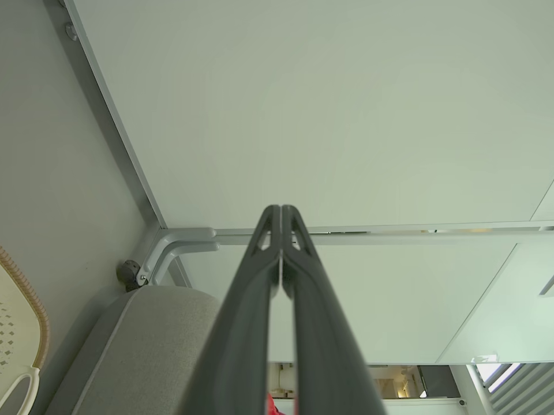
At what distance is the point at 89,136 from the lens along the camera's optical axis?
67.4 centimetres

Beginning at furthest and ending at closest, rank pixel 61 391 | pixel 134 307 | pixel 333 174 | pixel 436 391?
1. pixel 436 391
2. pixel 333 174
3. pixel 134 307
4. pixel 61 391

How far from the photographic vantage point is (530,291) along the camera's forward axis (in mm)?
1066

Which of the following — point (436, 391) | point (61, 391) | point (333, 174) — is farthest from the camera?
point (436, 391)

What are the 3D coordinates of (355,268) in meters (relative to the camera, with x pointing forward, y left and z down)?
(1.025, -0.281, 0.221)

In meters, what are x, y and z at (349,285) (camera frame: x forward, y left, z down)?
(1.091, -0.277, 0.296)

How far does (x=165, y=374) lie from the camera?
0.528 meters

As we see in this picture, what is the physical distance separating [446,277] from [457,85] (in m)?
0.723

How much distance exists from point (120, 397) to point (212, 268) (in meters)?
0.571

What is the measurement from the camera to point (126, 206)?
817 mm

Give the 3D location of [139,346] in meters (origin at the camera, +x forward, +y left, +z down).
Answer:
(0.568, 0.279, 0.284)

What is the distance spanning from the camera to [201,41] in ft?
1.836

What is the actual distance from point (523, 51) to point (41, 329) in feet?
3.227

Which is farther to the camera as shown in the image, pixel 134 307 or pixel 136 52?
pixel 134 307

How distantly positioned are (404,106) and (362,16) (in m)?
0.219

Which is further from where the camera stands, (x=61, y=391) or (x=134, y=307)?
(x=134, y=307)

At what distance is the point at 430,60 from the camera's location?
56.9 cm

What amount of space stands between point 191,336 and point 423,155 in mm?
696

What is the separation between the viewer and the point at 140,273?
31.74 inches

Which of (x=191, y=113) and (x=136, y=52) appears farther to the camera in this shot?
(x=191, y=113)

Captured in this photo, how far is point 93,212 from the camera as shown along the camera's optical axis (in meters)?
0.685

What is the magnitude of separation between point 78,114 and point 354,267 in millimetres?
942

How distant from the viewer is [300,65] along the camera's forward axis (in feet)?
1.927
